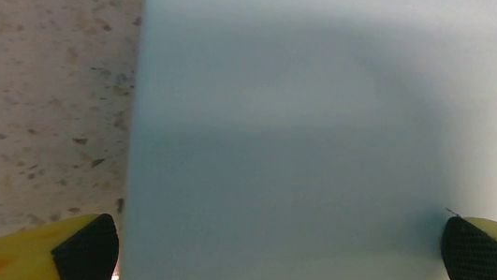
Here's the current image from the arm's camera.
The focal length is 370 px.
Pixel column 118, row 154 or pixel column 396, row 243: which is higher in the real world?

Pixel column 396, row 243

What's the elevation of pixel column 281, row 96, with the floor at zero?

38 mm

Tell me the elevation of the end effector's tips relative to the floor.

28 mm

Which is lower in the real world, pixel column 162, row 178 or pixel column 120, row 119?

Pixel column 120, row 119

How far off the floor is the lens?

113 mm

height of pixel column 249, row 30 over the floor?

38 mm

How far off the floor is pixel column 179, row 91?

36 mm

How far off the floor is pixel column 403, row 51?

41 mm

